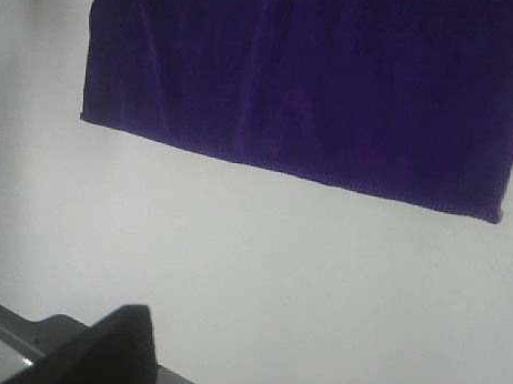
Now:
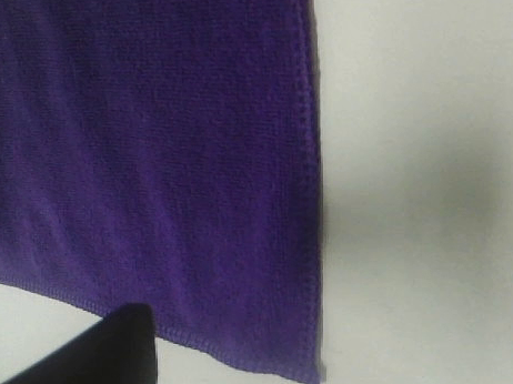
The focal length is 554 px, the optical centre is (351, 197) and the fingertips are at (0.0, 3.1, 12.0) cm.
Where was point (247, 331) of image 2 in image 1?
[456, 186]
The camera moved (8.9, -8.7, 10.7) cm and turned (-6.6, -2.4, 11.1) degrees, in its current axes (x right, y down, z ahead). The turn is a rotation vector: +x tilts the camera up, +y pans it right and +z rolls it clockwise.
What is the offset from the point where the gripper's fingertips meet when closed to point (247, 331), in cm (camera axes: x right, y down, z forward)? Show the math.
In image 1: (456, 186)
Lens distortion: small
With the camera's turn undone = (456, 186) rotated by (6.6, 2.4, -11.1) degrees = (471, 99)
Disparity in y = 99 - 331 = -232 px
Pixels from centre = 99 - 197 = -98 px
Depth = (focal length * move down - pixels from centre * move ahead) / disparity = (554 * (-8.7) - (-98) * 10.7) / (-232) = (-4819.8 - (-1048.6)) / (-232) = -3771.2 / (-232) = 16.3 cm
Right of the camera = (x - centre x) * depth / focal length = (247 - 351) * 16.3 / 554 = -3.1 cm
Down from the camera = (y - centre y) * depth / focal length = (331 - 197) * 16.3 / 554 = 3.9 cm
Offset = (right, down, depth) - fingertips = (-3.1, 3.9, 16.3) - (0.0, 3.1, 12.0) = (-3.1, 0.8, 4.3) cm
Between the fingers? no
